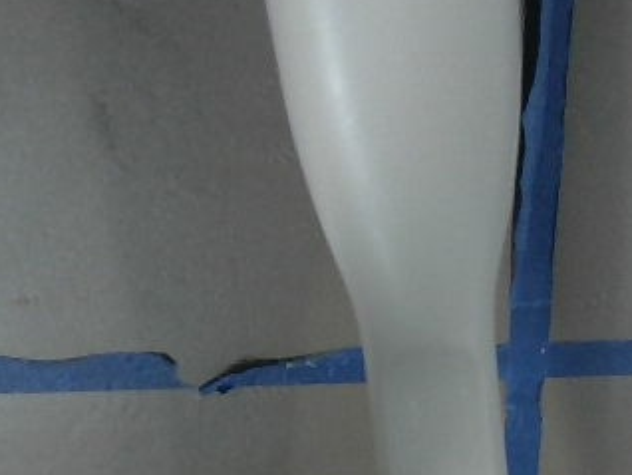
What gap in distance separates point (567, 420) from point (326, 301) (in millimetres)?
69

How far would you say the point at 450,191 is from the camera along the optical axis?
0.150 meters

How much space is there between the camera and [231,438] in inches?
9.03

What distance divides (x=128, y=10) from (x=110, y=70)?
0.50 inches

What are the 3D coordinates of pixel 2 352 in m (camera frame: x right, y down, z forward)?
(-0.071, 0.027, 0.222)

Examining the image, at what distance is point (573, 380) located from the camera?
22.0 cm

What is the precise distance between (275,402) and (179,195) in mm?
56

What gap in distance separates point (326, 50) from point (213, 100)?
0.059 m

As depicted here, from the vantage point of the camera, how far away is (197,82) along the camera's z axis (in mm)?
197

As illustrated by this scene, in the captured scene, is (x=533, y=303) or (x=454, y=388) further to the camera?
(x=533, y=303)

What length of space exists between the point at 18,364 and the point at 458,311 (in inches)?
4.53

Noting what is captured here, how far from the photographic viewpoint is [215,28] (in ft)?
0.634

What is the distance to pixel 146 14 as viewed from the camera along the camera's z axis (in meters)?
0.193

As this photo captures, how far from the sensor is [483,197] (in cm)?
15.1

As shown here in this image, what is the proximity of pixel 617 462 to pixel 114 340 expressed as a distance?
129 millimetres

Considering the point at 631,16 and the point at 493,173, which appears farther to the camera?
the point at 631,16

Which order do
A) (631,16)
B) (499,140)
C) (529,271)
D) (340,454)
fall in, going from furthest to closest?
(340,454) → (529,271) → (631,16) → (499,140)

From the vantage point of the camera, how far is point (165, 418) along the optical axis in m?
0.228

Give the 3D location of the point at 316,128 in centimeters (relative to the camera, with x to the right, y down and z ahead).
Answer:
(0.0, -1.7, 14.9)

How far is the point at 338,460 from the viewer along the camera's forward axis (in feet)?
0.757

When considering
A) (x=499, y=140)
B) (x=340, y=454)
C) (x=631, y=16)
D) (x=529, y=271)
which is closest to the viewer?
(x=499, y=140)

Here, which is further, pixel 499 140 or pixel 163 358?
pixel 163 358

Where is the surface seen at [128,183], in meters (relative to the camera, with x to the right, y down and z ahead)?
(-0.040, -0.011, 0.206)
